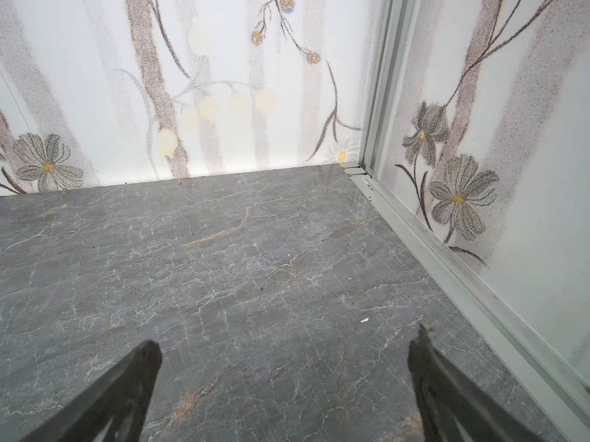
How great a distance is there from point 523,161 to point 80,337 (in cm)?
45.2

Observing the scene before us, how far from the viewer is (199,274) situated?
27.0 centimetres

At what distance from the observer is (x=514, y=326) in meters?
0.266

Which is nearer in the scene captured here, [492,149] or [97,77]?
[492,149]

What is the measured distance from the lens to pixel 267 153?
493 mm

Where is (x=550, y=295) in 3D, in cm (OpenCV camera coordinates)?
(24.9, 6.8, 26.2)

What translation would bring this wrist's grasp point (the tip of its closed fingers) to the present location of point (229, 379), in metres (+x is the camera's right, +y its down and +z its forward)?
(-0.044, 0.066, 0.097)

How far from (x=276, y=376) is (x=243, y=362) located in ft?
0.092

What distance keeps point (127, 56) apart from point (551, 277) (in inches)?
23.35

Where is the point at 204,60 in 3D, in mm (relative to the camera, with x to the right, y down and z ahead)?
(-149, -245, 392)

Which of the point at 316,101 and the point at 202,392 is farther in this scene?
the point at 316,101

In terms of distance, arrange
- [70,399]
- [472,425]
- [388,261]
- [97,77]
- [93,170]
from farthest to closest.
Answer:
[93,170] > [97,77] > [388,261] > [70,399] > [472,425]

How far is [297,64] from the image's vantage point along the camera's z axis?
0.428m

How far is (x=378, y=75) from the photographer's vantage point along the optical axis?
44.1cm

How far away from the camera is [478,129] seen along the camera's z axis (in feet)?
1.015

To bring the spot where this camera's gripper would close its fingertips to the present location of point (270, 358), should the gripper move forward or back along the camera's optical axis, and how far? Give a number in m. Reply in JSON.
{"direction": "forward", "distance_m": 0.111}

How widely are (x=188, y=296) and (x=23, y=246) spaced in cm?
23.9

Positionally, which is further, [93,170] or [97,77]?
[93,170]

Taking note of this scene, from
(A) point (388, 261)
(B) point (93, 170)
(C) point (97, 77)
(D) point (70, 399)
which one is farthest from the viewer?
(B) point (93, 170)

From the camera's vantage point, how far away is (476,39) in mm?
296

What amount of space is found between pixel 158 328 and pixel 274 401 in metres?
0.118

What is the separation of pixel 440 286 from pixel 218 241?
25.0 cm

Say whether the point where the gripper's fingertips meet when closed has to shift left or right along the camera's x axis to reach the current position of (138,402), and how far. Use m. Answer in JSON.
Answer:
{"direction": "left", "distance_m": 0.047}

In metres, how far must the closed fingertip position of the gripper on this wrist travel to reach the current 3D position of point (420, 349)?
0.051

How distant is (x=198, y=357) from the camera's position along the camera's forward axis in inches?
8.02

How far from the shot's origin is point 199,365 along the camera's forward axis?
19.9 cm

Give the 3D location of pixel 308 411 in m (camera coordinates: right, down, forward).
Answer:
(0.009, 0.124, 0.180)
